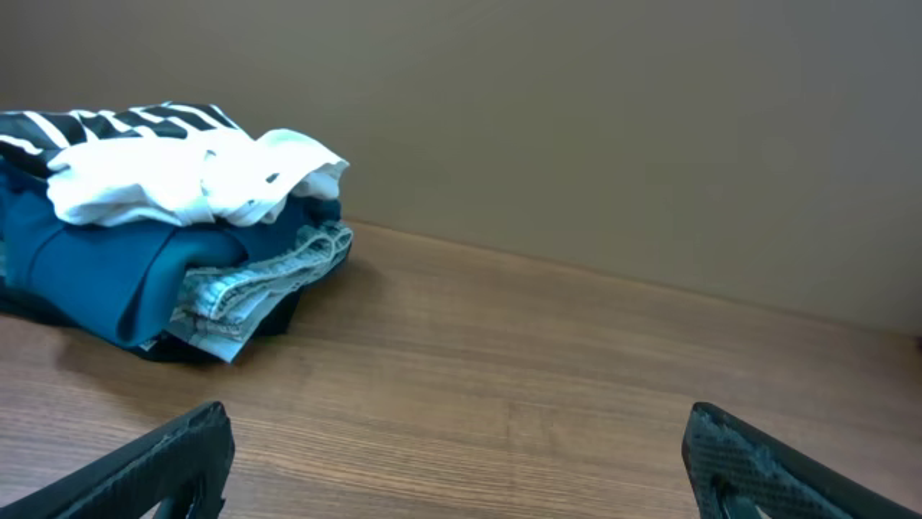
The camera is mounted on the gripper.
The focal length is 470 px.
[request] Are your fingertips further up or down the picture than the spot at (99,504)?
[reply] up
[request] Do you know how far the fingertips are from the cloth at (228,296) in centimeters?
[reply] 29.4
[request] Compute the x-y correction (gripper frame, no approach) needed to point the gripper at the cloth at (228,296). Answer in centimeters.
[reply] 16.9 left; 9.9 down
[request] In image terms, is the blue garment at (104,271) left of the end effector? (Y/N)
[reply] Y
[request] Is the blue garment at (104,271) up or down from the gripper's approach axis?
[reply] down
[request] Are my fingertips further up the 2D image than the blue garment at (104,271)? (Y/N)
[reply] N
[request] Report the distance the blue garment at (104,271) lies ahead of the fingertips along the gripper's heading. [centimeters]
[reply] 17.8
